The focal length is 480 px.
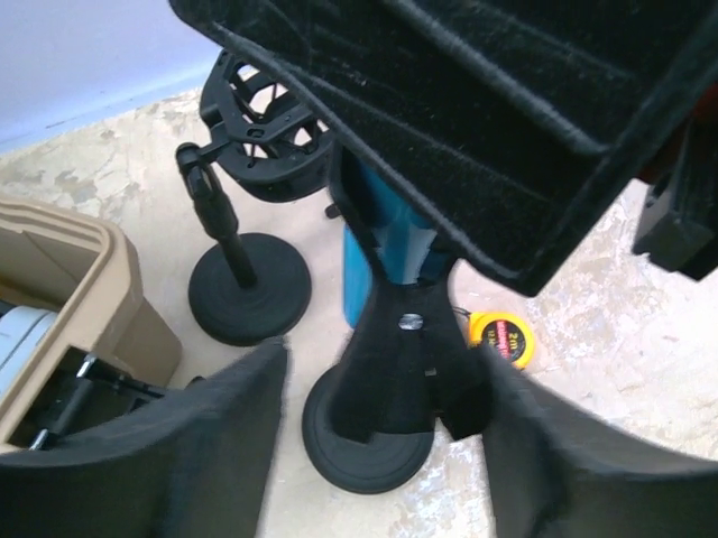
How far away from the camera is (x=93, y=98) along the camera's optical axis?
22.28 inches

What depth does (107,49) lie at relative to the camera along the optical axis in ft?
1.74

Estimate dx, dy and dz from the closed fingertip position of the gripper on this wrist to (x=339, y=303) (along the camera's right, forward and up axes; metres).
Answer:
(-0.024, 0.304, -0.006)

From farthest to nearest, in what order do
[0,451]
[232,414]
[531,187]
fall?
[0,451] > [232,414] > [531,187]

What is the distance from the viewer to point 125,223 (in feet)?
1.62

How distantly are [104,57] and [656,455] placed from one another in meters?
0.62

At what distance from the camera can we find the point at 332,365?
42.3 cm

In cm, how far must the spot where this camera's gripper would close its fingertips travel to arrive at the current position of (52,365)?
18.9

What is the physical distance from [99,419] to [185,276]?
0.20m

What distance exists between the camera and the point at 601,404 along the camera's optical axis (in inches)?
15.93

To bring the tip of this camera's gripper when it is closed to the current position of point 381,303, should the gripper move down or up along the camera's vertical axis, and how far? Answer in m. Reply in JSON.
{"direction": "up", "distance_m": 0.018}

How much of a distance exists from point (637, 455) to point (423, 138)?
2.14 inches

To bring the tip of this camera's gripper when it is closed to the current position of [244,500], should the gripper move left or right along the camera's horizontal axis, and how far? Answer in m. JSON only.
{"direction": "left", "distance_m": 0.032}

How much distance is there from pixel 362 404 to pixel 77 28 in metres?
0.55

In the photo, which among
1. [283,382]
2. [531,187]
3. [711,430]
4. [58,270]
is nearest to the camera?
[531,187]

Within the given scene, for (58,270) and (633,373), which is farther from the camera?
(633,373)

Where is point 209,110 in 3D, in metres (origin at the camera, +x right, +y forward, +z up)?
(-0.087, 0.292, 0.093)

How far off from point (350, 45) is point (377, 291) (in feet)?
0.19

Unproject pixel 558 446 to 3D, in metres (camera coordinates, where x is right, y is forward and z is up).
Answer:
(0.031, 0.072, -0.028)

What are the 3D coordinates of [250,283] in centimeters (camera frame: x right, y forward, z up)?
(-9.5, 43.8, -1.3)

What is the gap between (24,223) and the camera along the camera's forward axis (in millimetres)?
300

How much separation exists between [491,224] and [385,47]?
27 millimetres

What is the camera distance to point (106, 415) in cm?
28.3

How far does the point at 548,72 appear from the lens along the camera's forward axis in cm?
5.0

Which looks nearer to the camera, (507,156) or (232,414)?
(507,156)

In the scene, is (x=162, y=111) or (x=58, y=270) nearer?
(x=58, y=270)

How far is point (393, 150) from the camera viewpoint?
0.07 m
